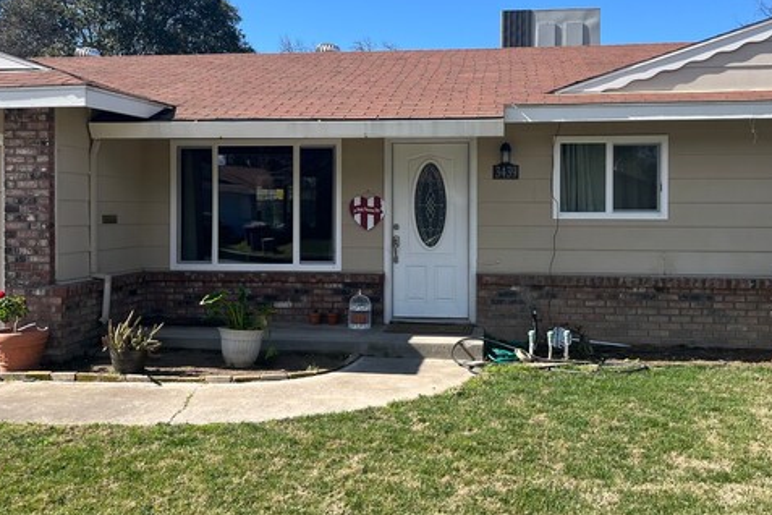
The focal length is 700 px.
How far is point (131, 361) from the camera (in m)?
6.535
